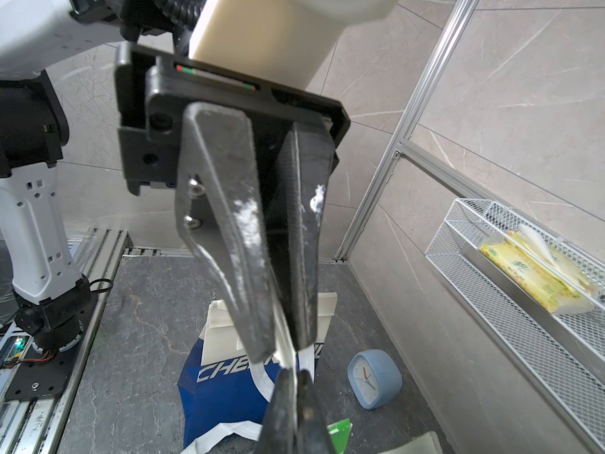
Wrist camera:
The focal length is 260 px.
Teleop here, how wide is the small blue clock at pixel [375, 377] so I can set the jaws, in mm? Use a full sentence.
The real-world width of the small blue clock at pixel [375, 377] is close to 107 mm.
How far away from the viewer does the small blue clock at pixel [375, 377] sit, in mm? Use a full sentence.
In camera coordinates, the small blue clock at pixel [375, 377] has a depth of 523 mm.
